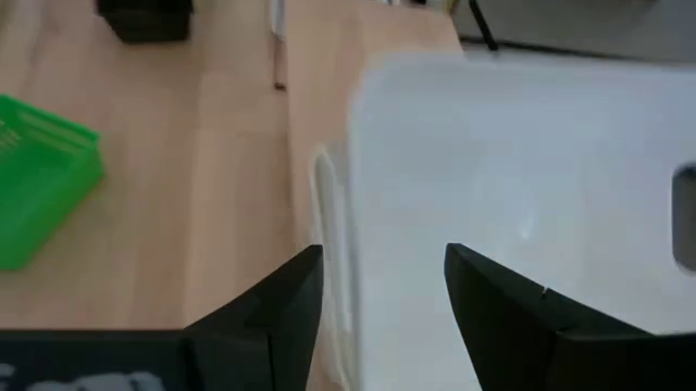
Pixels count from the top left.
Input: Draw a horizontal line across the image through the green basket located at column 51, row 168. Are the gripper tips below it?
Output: Yes
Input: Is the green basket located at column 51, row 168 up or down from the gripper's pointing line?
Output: Down
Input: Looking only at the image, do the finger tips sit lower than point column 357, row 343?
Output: No
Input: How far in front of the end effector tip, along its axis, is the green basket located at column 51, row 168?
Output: 26.4 centimeters
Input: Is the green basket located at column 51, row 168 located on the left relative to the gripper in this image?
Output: Yes
